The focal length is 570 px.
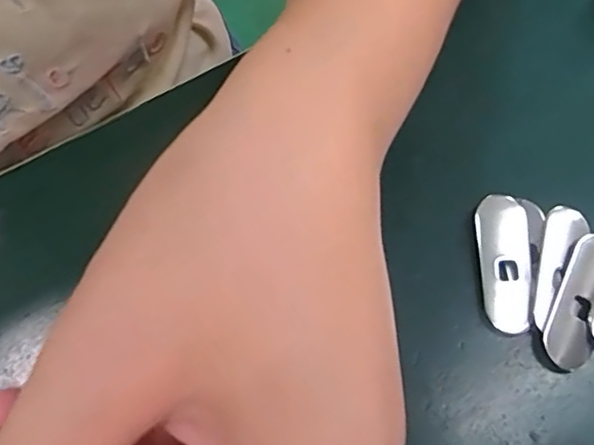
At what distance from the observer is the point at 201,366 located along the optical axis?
0.09 m

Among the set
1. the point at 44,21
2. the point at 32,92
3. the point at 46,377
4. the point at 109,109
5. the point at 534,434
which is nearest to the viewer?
the point at 46,377

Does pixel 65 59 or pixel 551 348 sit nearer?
pixel 551 348

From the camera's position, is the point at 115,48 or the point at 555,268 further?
the point at 115,48

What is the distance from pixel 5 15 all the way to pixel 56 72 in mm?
34

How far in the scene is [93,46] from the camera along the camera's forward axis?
9.01 inches

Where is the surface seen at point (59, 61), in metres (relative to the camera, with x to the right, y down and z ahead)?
(-0.090, -0.061, 0.224)

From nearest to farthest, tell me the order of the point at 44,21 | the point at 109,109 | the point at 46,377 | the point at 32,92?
the point at 46,377 → the point at 44,21 → the point at 32,92 → the point at 109,109

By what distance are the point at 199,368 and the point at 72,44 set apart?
171 millimetres

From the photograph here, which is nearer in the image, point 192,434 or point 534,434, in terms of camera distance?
point 192,434

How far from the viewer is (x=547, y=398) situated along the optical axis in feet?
0.62

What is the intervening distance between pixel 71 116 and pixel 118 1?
0.08m

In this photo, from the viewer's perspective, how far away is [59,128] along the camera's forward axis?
279mm

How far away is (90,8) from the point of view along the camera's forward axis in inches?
8.39

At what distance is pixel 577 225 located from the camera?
0.21 meters

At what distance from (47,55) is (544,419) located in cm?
21.9

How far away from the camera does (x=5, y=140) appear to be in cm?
24.5

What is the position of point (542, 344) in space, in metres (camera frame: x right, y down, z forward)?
(0.084, 0.042, 0.192)

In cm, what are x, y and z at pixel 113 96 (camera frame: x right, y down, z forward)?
(-8.8, -6.1, 28.3)

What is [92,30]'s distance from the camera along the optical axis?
0.22 m

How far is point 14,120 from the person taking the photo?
0.780 feet
